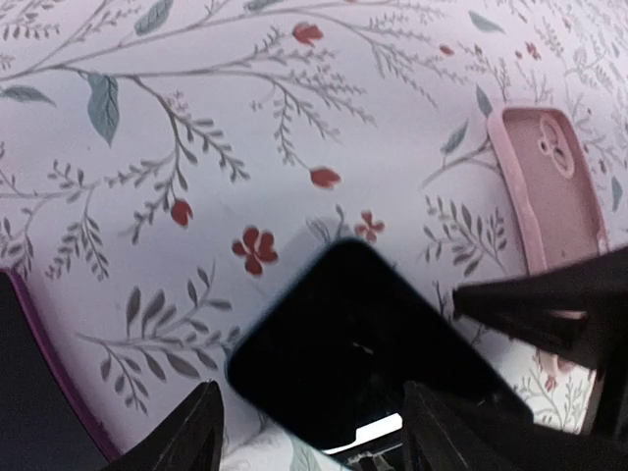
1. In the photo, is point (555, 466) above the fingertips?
No.
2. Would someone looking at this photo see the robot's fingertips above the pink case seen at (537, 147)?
No.
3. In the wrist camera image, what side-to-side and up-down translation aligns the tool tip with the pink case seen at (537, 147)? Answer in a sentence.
Move the gripper 13.0 centimeters to the right and 6.2 centimeters up.
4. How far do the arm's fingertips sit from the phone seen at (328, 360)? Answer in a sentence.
It's 2.0 centimeters.
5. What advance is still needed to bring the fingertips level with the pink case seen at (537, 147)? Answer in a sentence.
The pink case seen at (537, 147) is 10.2 centimeters ahead.
